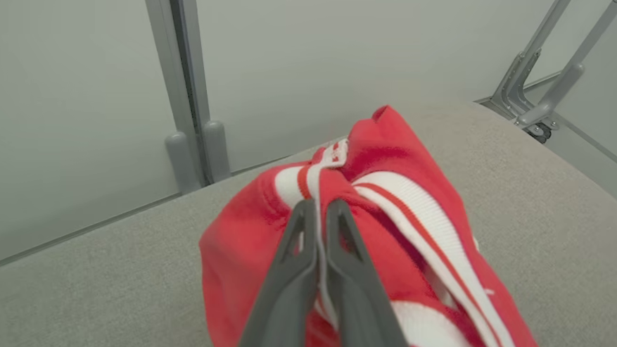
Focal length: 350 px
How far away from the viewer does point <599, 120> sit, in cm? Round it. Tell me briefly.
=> 97 cm, roughly.
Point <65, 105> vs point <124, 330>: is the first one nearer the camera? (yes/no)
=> No.
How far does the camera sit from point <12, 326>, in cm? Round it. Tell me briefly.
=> Estimated at 29 cm.
